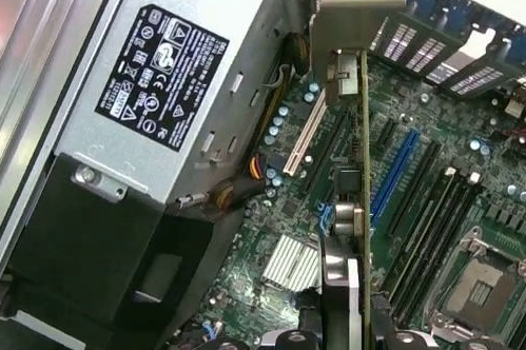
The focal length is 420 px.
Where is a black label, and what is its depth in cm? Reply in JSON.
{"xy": [181, 79], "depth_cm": 21.7}
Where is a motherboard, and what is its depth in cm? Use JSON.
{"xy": [454, 186], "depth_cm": 35.4}
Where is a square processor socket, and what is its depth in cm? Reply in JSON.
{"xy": [481, 285], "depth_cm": 36.2}
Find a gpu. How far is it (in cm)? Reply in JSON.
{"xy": [344, 270], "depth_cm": 13.2}
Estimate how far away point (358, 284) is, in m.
0.13
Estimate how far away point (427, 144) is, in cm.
35.9
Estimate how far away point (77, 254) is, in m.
0.22
